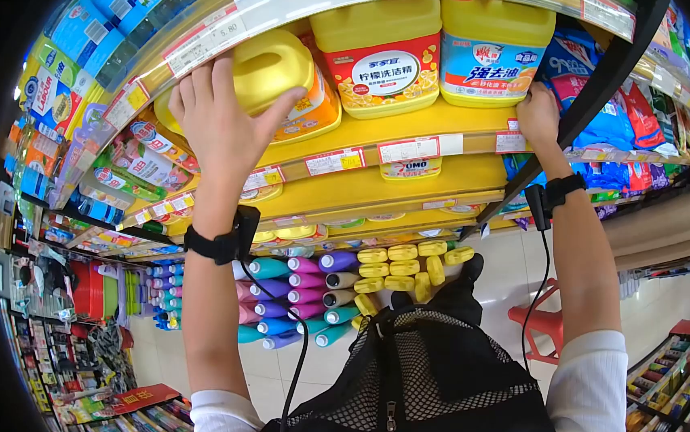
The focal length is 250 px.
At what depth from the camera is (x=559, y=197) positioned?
0.731 feet

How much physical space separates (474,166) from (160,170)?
726 millimetres

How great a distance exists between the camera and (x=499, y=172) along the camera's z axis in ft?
1.802

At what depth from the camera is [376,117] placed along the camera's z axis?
0.350m

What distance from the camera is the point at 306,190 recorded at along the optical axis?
0.666m

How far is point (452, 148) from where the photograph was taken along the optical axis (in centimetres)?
33.7

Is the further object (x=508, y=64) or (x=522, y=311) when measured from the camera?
(x=522, y=311)

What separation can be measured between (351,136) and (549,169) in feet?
0.949

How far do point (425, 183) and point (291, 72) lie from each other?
1.536ft

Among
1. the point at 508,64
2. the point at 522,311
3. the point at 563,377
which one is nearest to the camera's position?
the point at 563,377

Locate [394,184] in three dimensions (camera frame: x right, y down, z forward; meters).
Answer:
(0.122, -0.078, 0.609)

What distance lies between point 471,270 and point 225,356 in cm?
127.5

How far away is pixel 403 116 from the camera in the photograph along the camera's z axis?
1.149ft

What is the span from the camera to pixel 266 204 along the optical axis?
71.1 cm

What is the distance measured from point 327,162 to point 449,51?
0.793 ft

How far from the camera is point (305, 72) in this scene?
0.705 feet

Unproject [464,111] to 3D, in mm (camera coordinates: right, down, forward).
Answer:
(184, -168, 334)

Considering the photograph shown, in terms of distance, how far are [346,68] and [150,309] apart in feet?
6.897

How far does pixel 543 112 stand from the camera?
245 mm

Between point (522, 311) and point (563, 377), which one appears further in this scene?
point (522, 311)

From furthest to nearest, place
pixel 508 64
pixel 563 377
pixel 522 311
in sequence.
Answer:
pixel 522 311 > pixel 508 64 > pixel 563 377

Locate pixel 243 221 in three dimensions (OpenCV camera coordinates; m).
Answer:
(-0.125, 0.006, 0.289)
